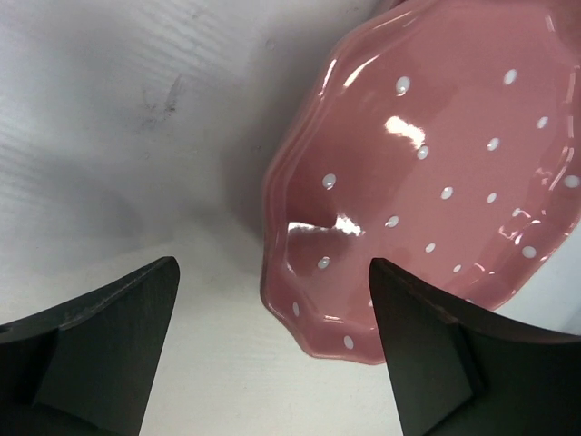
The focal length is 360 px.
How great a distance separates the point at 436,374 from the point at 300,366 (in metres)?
0.171

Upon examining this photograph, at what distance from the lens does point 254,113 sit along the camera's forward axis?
150mm

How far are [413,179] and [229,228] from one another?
0.088 meters

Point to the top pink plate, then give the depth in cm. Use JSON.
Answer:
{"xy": [427, 182], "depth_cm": 16.3}

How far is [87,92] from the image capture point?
0.400 feet

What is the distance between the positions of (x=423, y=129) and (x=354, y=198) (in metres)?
0.041

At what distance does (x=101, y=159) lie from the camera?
133 millimetres

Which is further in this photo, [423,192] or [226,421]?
[226,421]

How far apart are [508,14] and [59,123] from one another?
173mm

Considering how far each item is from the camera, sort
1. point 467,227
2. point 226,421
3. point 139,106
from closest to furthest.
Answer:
point 139,106 → point 467,227 → point 226,421

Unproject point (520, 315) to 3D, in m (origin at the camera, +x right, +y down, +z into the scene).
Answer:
(0.239, 0.094, 0.358)

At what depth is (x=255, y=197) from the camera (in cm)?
16.9

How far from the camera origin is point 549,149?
0.603 ft

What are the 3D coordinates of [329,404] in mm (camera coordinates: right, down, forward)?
(35, 145, 283)

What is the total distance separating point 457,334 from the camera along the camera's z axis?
0.075m

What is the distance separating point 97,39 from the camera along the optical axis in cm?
11.6

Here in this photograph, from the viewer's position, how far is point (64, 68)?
11.6 centimetres
